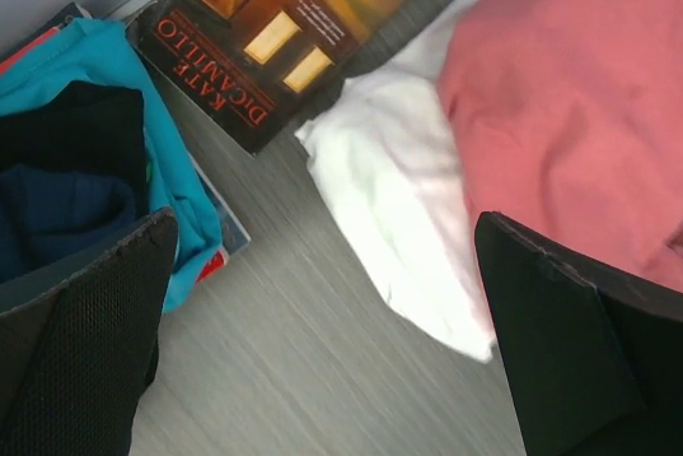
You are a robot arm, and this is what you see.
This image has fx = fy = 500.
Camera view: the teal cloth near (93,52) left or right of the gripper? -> left
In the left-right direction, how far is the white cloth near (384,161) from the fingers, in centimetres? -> right: 3.5 cm
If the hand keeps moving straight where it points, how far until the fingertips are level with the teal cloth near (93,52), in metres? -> ~0.185 m
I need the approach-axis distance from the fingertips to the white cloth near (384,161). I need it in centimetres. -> ~14.4 cm
